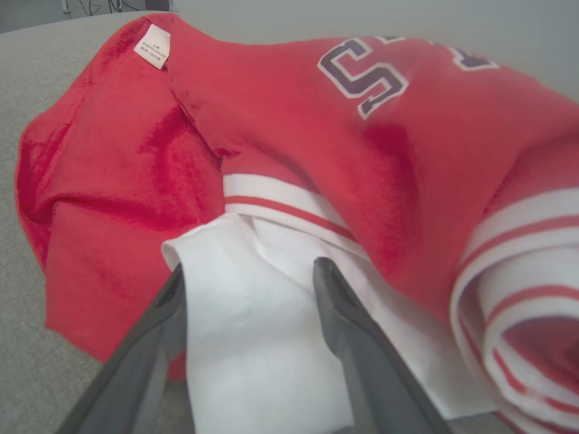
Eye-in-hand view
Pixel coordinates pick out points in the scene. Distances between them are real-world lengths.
Euclidean distance the point at 317,234 to the point at 173,153: 9.1 centimeters
the point at 14,331 depth (from camera): 10.7 centimeters
depth at the point at 35,419: 8.9 centimeters
the point at 471,31 depth estimate: 49.3 centimeters
camera range to the point at 317,234: 11.5 centimeters
the point at 275,214 depth value: 11.5 centimeters
Euclidean distance the point at 123,142 to the point at 471,31: 55.2 centimeters
distance from camera to the point at 123,142: 14.4 centimeters
